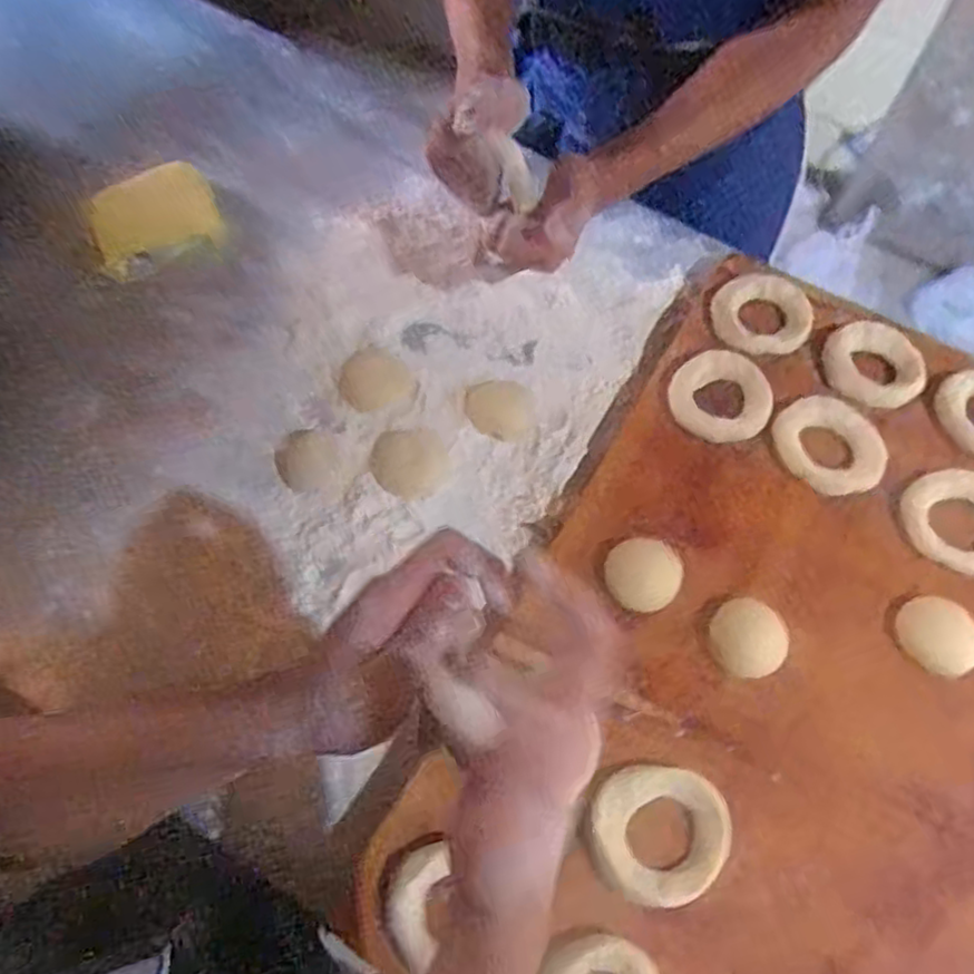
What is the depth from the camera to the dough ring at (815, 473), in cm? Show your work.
Edges: (773, 447), (886, 447)
Actual span parallel to the image plane ≈ 8.7 cm
Span in the image = 886 - 773 = 113 px
Focal length ≈ 780 px
Distance from the camera = focal length · actual span / span in the image = 780 · 8.7 / 113 = 60.1 cm
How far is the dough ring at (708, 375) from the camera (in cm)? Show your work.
Edges: (666, 396), (773, 396)
Actual span parallel to the image plane ≈ 8.5 cm
Span in the image = 773 - 666 = 107 px
Distance from the camera = focal length · actual span / span in the image = 780 · 8.5 / 107 = 62.0 cm
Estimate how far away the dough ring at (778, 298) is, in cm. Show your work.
Edges: (709, 313), (813, 313)
Actual span parallel to the image plane ≈ 8.7 cm
Span in the image = 813 - 709 = 104 px
Distance from the camera = focal length · actual span / span in the image = 780 · 8.7 / 104 = 65.2 cm
